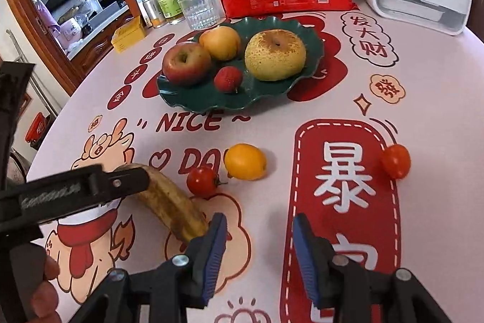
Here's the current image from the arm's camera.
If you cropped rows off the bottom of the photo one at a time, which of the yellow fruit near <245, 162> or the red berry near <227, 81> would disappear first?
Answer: the yellow fruit
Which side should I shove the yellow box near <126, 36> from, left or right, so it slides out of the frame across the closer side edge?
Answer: right
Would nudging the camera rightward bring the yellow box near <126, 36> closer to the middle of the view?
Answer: no
